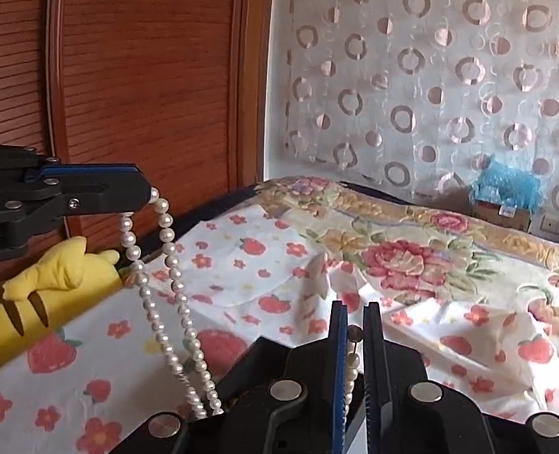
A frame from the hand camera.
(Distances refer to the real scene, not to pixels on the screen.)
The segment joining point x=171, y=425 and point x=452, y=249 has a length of 124 centimeters.
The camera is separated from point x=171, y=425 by 7 centimeters.
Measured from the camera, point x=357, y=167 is 223 centimeters away.
